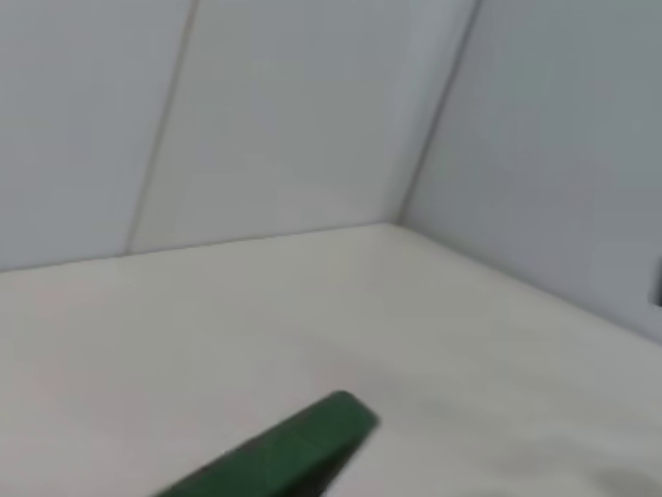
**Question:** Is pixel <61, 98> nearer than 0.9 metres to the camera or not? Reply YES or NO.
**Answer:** YES

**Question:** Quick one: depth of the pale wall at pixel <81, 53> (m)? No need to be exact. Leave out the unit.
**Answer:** 0.50

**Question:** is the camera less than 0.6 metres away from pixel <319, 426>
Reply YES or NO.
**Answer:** YES

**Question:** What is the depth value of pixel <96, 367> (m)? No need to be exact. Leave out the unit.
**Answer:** 0.46

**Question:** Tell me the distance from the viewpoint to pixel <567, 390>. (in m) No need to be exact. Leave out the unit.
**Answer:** 0.65

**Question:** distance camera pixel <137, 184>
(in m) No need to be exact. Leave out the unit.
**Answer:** 0.58

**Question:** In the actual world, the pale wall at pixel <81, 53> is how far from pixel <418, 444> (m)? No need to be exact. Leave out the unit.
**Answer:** 0.26

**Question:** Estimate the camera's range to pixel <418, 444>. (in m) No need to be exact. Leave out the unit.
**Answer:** 0.50

